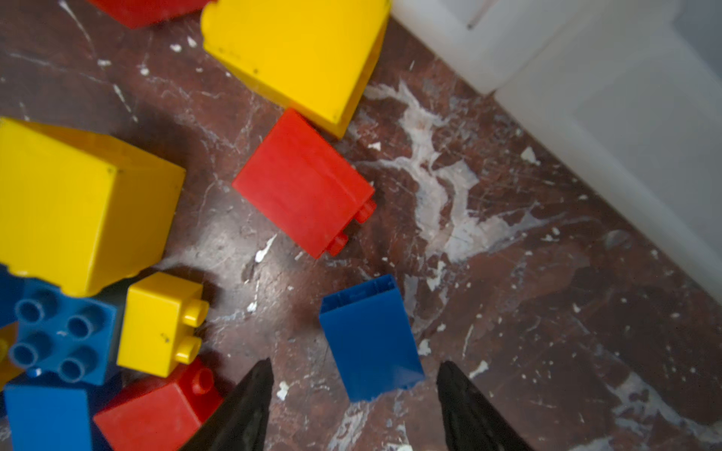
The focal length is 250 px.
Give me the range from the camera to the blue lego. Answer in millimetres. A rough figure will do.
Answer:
97 millimetres.
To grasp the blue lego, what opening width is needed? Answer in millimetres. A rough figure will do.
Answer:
31 millimetres.
